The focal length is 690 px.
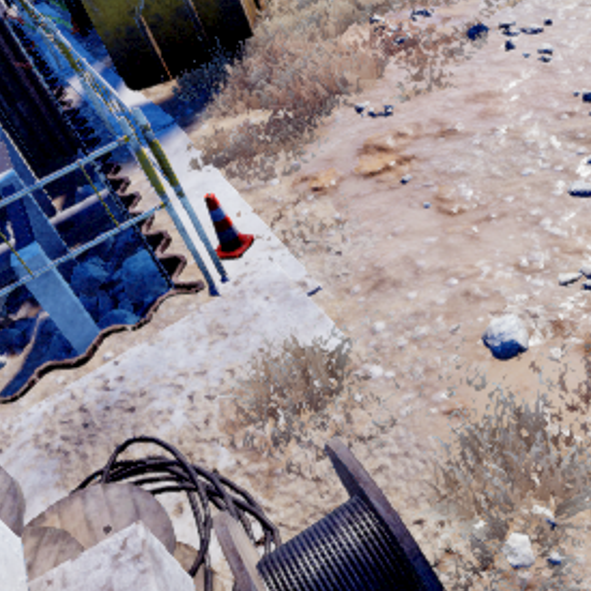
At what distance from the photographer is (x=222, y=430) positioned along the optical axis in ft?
12.9

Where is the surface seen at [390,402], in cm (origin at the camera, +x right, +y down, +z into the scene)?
(50, 56, 359)

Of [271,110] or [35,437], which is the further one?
[271,110]

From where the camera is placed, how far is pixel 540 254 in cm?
411

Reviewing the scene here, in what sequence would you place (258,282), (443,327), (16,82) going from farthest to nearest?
(16,82), (258,282), (443,327)

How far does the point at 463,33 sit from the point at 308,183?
2.59m

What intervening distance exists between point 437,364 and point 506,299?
0.59 metres

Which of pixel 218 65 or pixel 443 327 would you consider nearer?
pixel 443 327

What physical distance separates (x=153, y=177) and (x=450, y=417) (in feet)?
7.92

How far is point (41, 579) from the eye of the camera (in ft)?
5.42

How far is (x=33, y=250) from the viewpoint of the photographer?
1422 cm

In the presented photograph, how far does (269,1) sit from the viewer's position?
32.8 ft

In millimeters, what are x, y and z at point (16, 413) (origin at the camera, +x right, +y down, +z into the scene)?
(-1911, 811, 4805)

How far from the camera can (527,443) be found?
307 cm

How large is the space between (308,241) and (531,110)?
211cm

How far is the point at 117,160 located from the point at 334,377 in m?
4.86

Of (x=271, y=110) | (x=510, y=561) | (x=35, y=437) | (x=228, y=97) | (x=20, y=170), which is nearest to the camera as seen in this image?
(x=510, y=561)

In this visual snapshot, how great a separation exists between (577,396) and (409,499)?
933 millimetres

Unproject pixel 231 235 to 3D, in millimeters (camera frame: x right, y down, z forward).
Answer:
(-476, -457, 5214)

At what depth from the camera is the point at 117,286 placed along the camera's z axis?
17715 millimetres

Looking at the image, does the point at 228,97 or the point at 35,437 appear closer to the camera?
the point at 35,437

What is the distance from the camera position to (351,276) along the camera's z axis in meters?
4.66

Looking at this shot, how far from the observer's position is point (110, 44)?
28.8 ft
